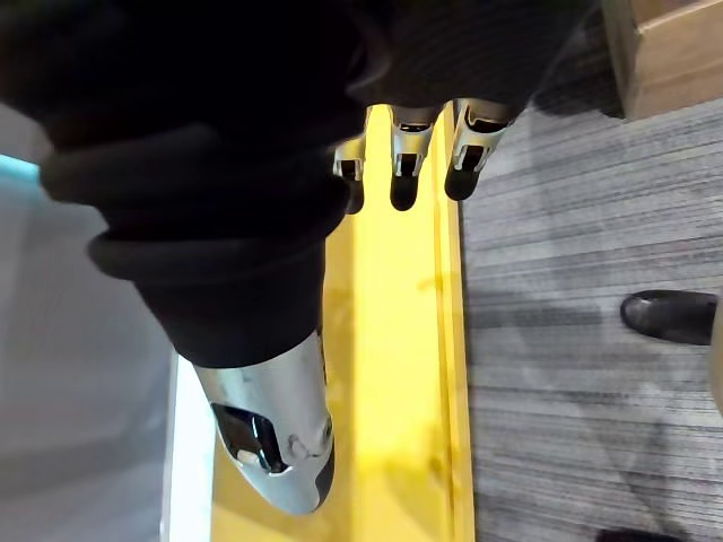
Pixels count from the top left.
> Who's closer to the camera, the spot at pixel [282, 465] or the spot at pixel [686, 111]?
The spot at pixel [282, 465].
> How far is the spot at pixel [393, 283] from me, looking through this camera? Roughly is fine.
470 mm.
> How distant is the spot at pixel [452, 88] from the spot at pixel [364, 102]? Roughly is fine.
25 mm.
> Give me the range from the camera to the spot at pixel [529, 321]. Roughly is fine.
570 mm.
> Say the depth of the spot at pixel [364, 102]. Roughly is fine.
62 mm.
